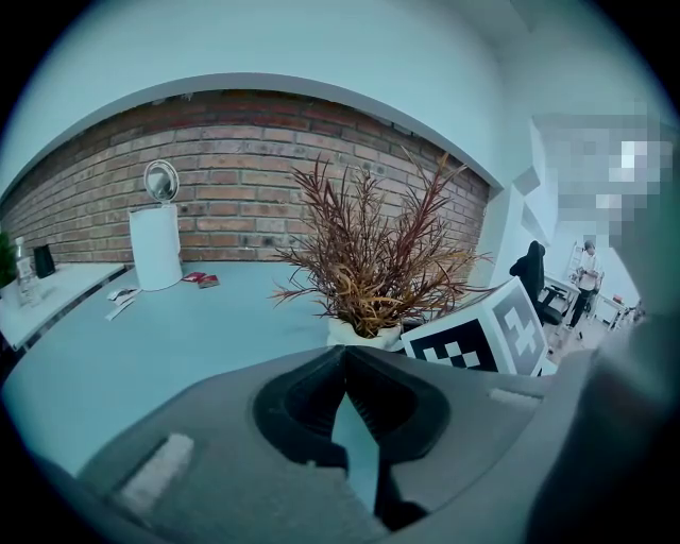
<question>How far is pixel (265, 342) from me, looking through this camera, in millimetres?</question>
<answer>243</answer>
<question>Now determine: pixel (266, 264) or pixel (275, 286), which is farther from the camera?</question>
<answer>pixel (266, 264)</answer>
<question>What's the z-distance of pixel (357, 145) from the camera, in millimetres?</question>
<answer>559</answer>
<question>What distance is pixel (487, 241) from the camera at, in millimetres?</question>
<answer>993</answer>
